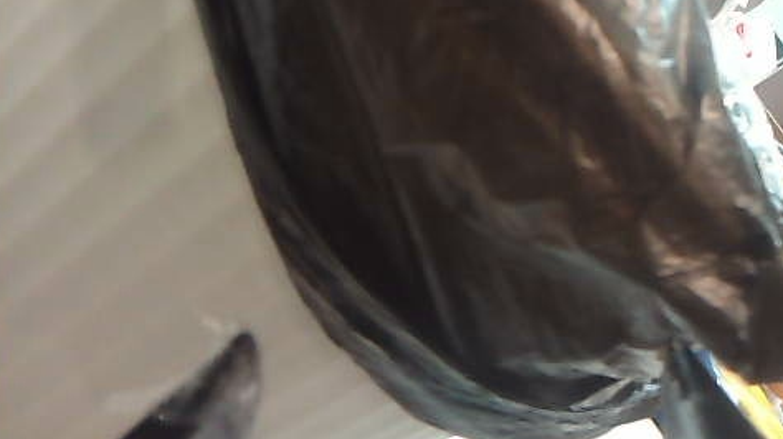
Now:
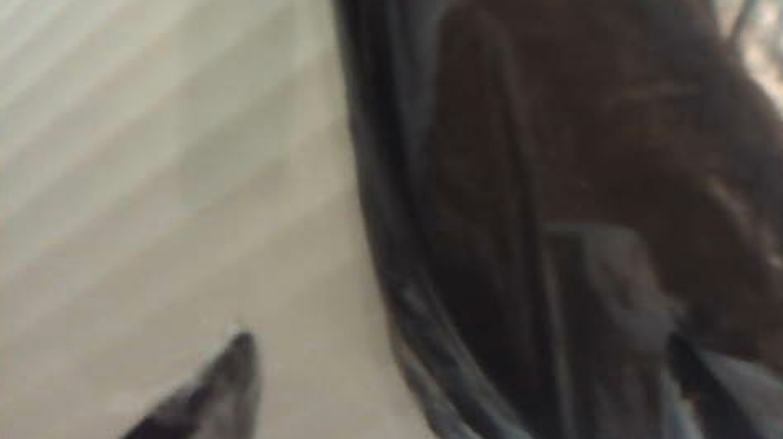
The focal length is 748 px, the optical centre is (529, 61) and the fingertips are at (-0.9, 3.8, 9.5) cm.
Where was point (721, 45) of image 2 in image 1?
out of view
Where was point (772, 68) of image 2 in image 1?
out of view
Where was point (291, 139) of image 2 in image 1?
[173, 91]
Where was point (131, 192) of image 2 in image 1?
[44, 152]
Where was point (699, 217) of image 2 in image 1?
[513, 128]
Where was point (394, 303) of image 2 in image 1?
[276, 231]
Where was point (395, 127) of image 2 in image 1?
[250, 73]
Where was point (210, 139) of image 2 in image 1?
[103, 98]
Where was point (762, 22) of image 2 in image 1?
out of view
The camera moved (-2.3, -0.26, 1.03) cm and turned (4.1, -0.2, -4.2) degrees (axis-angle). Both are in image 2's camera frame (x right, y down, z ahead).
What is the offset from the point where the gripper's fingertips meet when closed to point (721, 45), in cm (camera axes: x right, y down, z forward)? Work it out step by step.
In image 1: out of view, so can't triangulate
Depth by eye ~ 8.7 cm
Right of the camera = (x - centre x) * depth / focal length = (721 - 529) * 8.7 / 748 = 2.2 cm
Down from the camera = (y - centre y) * depth / focal length = (45 - 61) * 8.7 / 748 = -0.2 cm
From the fingertips = (right, down, depth) - fingertips = (2.2, -0.2, 8.7) - (-0.9, 3.8, 9.5) = (3.1, -4.0, -0.8) cm
Between the fingers? no
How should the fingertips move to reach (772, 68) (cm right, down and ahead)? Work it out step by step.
In image 1: out of view, so can't triangulate
Depth by eye ~ 8.9 cm
Right of the camera = (x - centre x) * depth / focal length = (772 - 529) * 8.9 / 748 = 2.9 cm
Down from the camera = (y - centre y) * depth / focal length = (68 - 61) * 8.9 / 748 = 0.1 cm
From the fingertips = (right, down, depth) - fingertips = (2.9, 0.1, 8.9) - (-0.9, 3.8, 9.5) = (3.8, -3.7, -0.6) cm
Between the fingers? no
